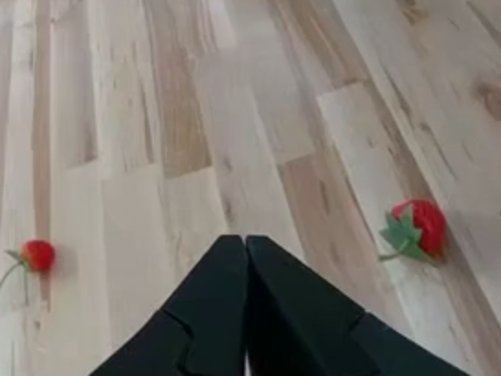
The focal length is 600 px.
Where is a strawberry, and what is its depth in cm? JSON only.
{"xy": [411, 233], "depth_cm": 34.2}
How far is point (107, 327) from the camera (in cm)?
39.0
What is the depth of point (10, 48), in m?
0.620
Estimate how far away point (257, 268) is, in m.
0.090
